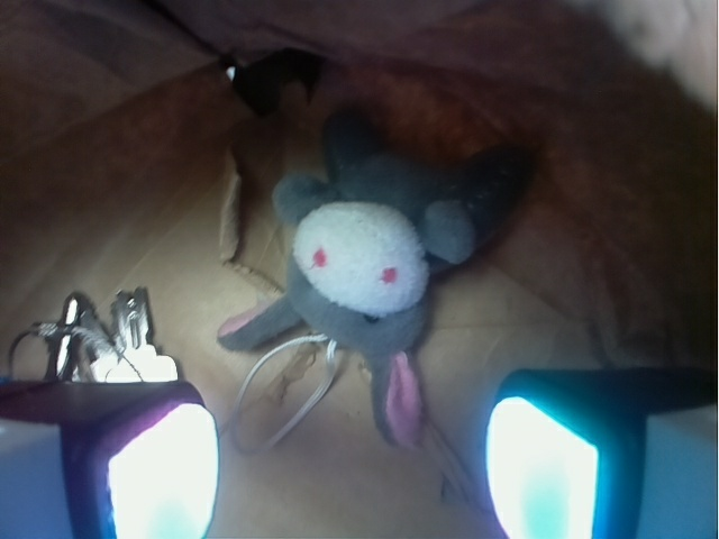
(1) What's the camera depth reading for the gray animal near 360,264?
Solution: 3.1in
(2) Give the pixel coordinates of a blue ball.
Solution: There isn't a blue ball in this view.
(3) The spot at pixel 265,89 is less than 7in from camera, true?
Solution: yes
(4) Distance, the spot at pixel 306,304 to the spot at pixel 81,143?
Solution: 3.4in
